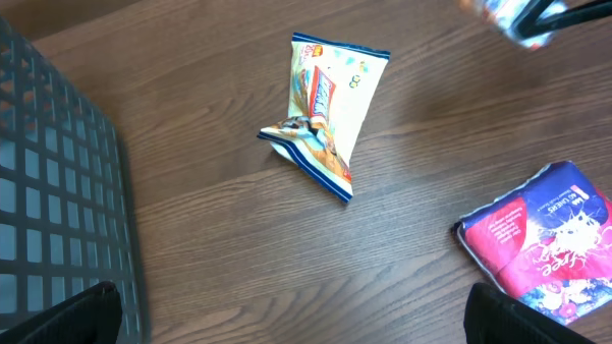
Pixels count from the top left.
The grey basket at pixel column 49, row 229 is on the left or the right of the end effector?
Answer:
In this image, the grey basket at pixel column 49, row 229 sits on the gripper's left.
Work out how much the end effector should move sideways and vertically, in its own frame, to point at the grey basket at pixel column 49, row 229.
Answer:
Aligning the claw with the grey basket at pixel column 49, row 229 in the tool frame takes 199 mm left and 83 mm down.
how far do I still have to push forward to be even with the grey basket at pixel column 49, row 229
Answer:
The along-axis distance from the fingertips to the grey basket at pixel column 49, row 229 works out to 159 mm.
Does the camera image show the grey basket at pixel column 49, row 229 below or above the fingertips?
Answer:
The grey basket at pixel column 49, row 229 appears above the fingertips in the camera image.
